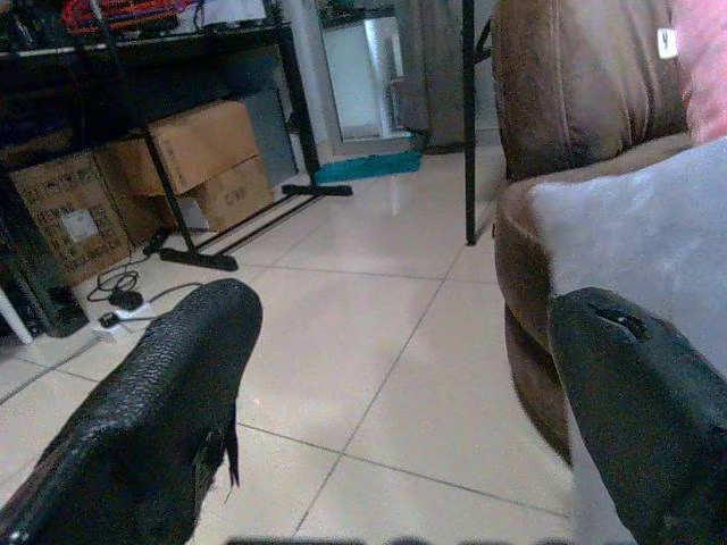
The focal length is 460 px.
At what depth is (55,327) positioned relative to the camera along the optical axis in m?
1.228

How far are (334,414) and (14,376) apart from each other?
84.4 cm

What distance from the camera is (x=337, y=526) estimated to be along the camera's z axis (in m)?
0.647

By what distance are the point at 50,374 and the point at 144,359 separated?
50.22 inches

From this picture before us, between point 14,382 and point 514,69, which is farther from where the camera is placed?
point 14,382

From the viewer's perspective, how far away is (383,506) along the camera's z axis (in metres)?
0.661

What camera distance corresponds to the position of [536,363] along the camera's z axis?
2.201 ft

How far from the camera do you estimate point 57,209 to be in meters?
1.451

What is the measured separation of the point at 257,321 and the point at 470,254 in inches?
46.96

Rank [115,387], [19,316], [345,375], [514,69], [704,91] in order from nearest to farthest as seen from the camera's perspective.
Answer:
[115,387]
[704,91]
[514,69]
[345,375]
[19,316]

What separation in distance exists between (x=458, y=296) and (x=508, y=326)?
0.340 meters

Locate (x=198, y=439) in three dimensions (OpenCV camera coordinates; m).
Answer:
(-0.026, 0.025, 0.070)

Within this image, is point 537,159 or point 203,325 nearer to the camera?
point 203,325

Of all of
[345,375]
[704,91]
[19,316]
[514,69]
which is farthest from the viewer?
[19,316]

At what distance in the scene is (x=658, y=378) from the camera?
0.221 feet

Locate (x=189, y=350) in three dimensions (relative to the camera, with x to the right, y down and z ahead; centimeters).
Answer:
(-2.7, 1.2, 6.9)

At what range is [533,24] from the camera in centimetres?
58.9

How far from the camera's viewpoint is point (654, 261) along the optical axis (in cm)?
26.0

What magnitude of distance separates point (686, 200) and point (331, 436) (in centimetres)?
67.0

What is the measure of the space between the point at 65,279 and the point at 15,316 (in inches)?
5.69

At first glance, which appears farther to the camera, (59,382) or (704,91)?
(59,382)

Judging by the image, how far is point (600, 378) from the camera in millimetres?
81

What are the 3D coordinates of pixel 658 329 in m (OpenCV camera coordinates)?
(0.046, 0.009, 0.074)
